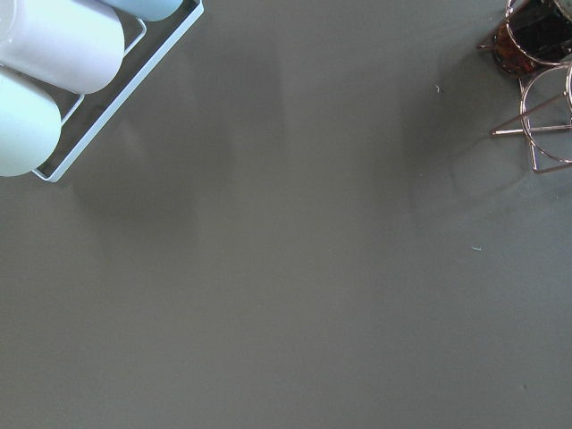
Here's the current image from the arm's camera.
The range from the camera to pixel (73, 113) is 40.3 centimeters.
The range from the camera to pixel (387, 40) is 42.2 centimeters.
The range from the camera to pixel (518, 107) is 42.2 centimeters.
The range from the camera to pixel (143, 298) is 39.6 centimeters.
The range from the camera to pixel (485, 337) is 40.6 centimeters.
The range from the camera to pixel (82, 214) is 39.9 centimeters.
